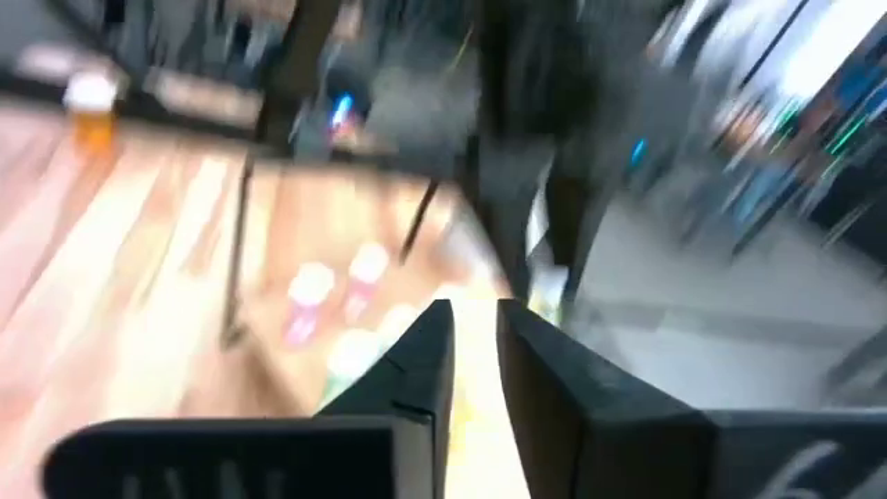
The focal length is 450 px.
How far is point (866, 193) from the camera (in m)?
3.139
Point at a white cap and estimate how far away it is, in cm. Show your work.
Pixel: (312, 284)
Endpoints: (297, 275), (328, 294)
Size in the image = √((328 - 297)² + (294 - 275)²) = 36 px
Physical size ≈ 2.8 cm
Depth = focal length · physical size / size in the image = 450 · 2.8 / 36 = 35.0 cm
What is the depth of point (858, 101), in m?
2.817
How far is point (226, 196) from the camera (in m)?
0.513
